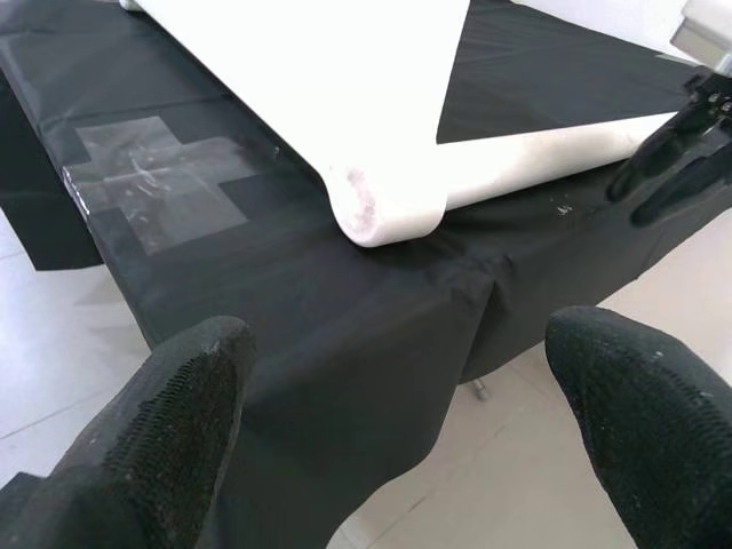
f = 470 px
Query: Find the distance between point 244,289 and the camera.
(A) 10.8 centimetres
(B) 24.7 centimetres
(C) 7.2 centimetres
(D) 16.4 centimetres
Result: (B)
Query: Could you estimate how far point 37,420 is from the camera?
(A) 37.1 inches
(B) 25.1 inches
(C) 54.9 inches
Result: (A)
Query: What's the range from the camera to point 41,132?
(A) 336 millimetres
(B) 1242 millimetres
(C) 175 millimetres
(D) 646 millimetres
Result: (A)
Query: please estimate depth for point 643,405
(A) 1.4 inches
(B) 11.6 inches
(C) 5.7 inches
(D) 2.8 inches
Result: (D)
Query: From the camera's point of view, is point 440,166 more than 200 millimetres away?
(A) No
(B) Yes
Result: (B)
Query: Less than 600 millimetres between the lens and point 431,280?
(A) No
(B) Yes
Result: (B)
